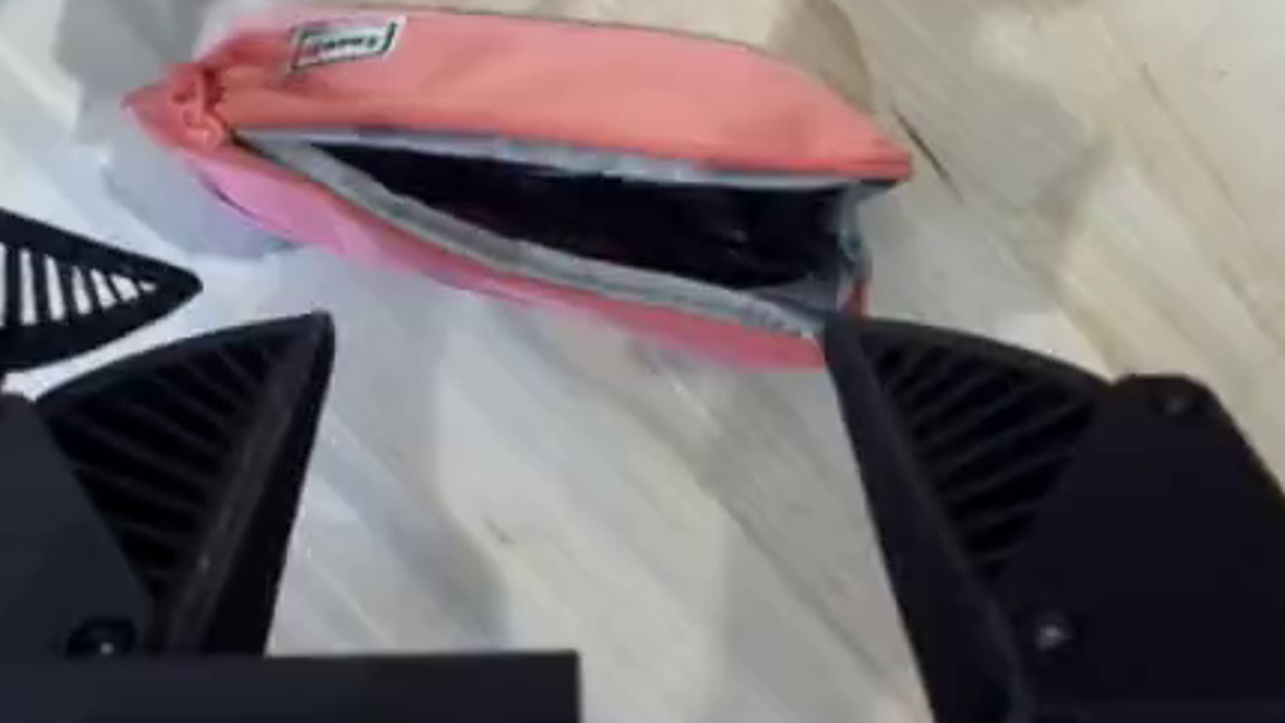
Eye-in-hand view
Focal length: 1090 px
End to end, the bag at pixel (658, 126) spans about 19.6 centimetres.
The breadth of the bag at pixel (658, 126) is about 7.7 centimetres.
